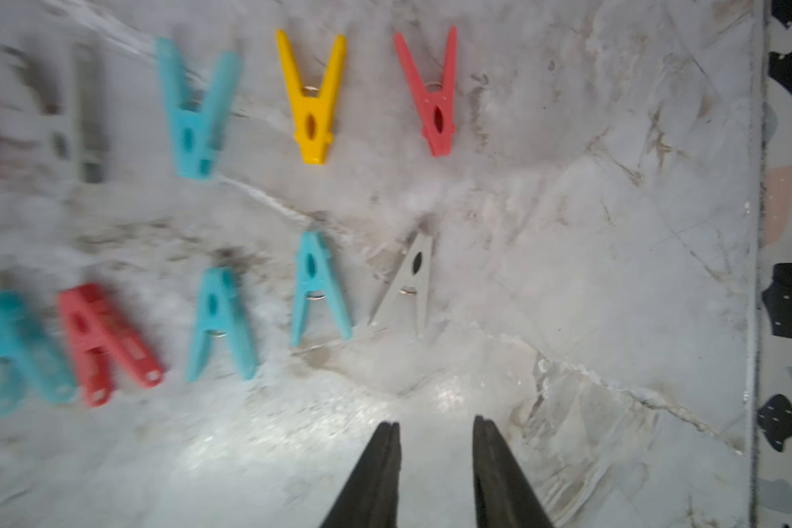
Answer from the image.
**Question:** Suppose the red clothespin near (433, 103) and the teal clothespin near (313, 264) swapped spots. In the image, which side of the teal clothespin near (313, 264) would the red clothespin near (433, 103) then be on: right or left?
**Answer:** Left.

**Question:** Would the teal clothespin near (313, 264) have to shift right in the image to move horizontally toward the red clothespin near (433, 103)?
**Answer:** Yes.

